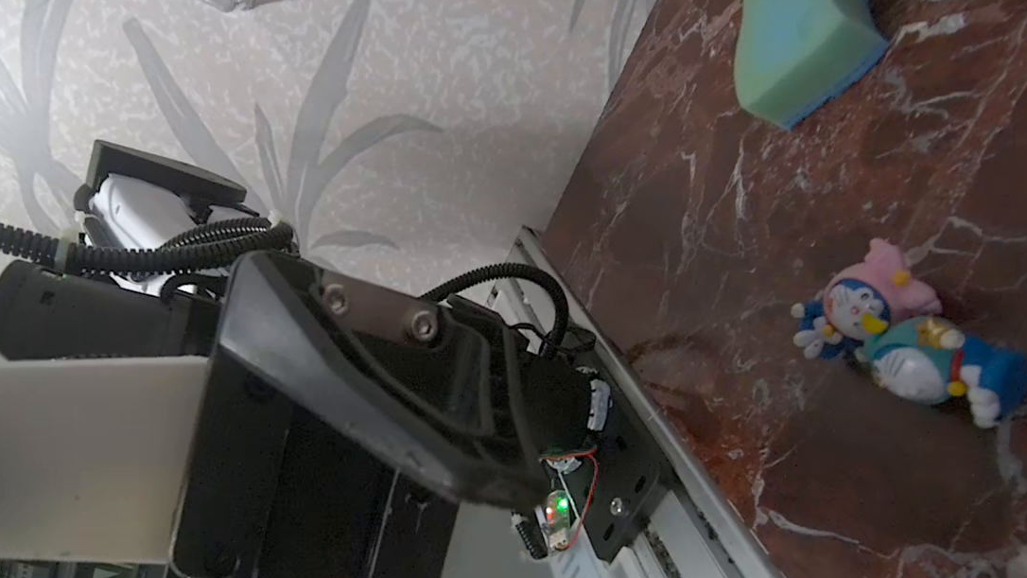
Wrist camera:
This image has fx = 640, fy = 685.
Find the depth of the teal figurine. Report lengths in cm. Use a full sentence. From the viewpoint of this photo, the teal figurine is 21.7 cm away.
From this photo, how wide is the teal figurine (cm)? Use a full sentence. The teal figurine measures 2.7 cm across.
